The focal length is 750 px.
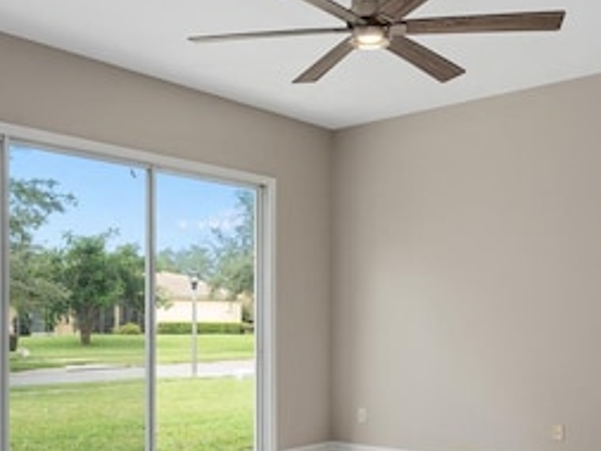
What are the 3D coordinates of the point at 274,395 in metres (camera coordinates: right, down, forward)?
(-0.22, 1.47, 6.27)

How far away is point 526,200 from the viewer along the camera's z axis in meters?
5.85

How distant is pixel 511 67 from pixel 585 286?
1.65 metres

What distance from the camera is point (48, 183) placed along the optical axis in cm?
497

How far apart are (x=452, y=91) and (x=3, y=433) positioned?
161 inches

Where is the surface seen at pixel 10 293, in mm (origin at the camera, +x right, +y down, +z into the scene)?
(-1819, 439, 4660)

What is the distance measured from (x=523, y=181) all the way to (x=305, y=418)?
108 inches

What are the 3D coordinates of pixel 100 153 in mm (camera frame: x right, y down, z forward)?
(-1383, -477, 5275)

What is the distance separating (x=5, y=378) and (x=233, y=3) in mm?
2621

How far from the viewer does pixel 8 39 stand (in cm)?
483

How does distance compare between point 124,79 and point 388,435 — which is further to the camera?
point 388,435

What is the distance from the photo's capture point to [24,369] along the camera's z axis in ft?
15.3

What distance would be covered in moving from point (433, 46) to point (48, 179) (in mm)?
2630

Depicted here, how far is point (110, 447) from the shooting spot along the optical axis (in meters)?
5.16

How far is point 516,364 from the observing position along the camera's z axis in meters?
5.74

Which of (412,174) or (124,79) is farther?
(412,174)

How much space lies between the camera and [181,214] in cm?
585

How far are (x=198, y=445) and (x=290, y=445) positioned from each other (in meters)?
0.92

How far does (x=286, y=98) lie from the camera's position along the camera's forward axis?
6.14 metres

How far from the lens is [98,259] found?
17.0 ft

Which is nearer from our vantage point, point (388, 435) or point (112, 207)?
point (112, 207)
